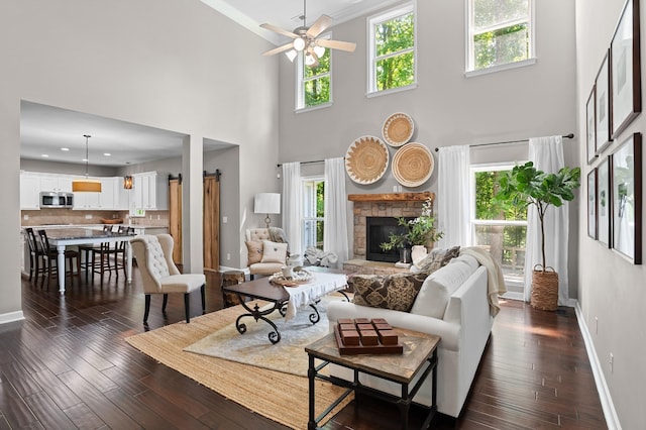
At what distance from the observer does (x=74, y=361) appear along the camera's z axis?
2.98m

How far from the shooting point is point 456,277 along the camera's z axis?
2.55 metres

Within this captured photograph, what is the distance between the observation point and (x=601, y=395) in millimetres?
2395

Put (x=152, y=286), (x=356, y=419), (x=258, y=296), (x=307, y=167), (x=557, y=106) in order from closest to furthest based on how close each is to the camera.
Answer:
(x=356, y=419) < (x=258, y=296) < (x=152, y=286) < (x=557, y=106) < (x=307, y=167)

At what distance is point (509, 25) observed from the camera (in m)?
5.12

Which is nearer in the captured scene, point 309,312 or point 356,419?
point 356,419

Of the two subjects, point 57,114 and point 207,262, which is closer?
point 57,114

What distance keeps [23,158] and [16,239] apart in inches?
264

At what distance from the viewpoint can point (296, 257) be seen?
13.6 feet

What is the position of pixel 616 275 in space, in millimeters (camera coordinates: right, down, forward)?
(1814, 372, 2137)

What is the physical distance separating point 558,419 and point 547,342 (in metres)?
1.44

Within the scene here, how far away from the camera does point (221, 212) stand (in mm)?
7328

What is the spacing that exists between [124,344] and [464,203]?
4780mm

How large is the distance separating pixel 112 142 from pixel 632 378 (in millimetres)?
8062

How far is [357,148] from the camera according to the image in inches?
253

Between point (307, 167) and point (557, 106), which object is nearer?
point (557, 106)

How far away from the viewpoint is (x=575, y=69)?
4574mm

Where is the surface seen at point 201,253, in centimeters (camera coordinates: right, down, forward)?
(-216, 69, 612)

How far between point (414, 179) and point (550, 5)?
2976 mm

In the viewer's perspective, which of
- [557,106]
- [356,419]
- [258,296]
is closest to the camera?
[356,419]

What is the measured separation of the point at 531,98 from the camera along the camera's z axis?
491cm

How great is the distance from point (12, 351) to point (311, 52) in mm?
4310

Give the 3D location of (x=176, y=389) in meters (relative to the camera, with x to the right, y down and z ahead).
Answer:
(-1.08, 1.28, 2.54)
